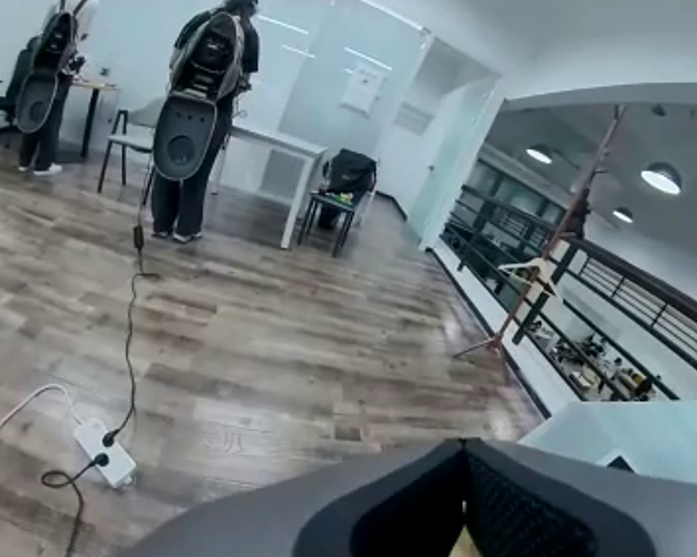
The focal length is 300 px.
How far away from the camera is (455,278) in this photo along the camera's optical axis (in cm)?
289.6

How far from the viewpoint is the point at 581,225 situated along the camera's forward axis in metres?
1.231

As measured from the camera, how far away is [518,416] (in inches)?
50.94

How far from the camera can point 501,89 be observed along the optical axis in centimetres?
280.8

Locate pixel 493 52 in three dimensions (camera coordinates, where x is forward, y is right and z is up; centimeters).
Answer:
(262.3, 138.3, 258.7)

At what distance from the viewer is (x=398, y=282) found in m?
2.472

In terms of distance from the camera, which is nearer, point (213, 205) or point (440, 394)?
point (440, 394)

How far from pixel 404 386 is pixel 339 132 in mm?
2795

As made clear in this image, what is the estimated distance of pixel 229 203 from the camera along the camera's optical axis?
9.550 ft

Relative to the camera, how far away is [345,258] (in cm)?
258.0

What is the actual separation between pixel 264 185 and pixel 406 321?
237.1cm

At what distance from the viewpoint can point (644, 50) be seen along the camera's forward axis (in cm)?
110.0

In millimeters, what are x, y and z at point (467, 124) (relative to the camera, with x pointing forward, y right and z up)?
(3300, 1354, 1958)

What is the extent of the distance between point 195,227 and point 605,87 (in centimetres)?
305.8

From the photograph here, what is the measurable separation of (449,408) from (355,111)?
9.976ft

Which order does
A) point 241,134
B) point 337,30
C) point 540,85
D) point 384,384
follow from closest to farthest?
point 384,384 < point 241,134 < point 540,85 < point 337,30

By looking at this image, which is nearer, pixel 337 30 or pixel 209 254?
pixel 209 254

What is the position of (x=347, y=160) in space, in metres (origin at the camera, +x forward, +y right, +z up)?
(2.592, -0.044, 1.021)

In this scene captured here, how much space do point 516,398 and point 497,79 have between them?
3.410 meters

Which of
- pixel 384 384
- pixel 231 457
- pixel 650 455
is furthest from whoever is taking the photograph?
pixel 384 384

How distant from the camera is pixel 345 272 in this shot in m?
2.324

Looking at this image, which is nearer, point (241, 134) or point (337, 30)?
point (241, 134)

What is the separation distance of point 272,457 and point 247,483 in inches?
4.67
